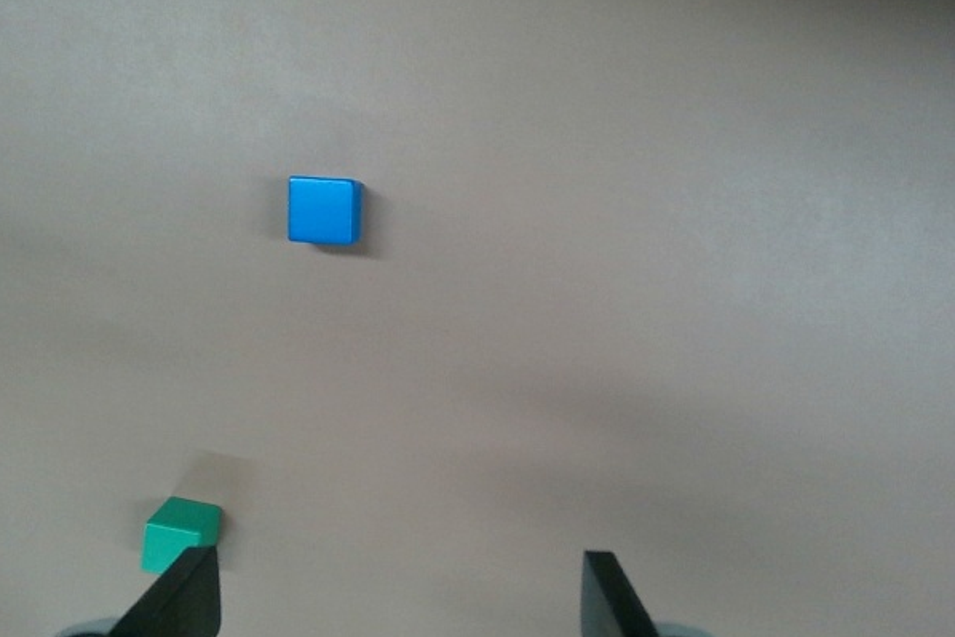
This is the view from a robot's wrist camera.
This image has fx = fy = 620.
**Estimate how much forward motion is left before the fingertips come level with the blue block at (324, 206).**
about 0.33 meters

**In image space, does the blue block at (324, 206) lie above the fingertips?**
yes

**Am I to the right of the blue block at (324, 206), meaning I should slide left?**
yes

